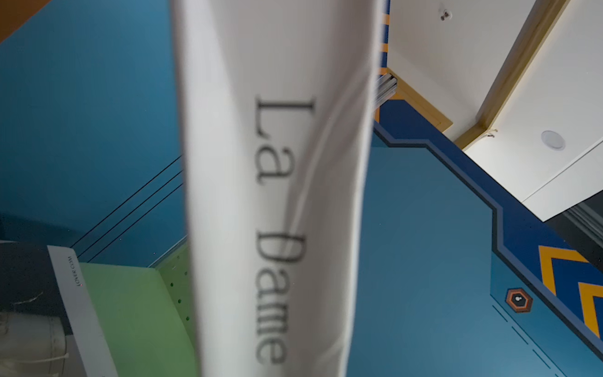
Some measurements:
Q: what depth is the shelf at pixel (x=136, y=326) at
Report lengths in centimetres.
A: Maybe 38.9 cm.
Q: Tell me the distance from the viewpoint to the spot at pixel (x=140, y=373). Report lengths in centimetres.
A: Approximately 35.1 cm.
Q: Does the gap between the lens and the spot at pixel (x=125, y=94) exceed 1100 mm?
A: No
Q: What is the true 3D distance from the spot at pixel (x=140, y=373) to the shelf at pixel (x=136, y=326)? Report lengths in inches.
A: Just about 2.3 in.
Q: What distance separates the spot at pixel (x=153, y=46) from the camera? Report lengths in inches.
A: I'd say 16.3 in.
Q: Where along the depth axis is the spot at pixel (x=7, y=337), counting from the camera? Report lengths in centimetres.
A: 20.2 cm or so.
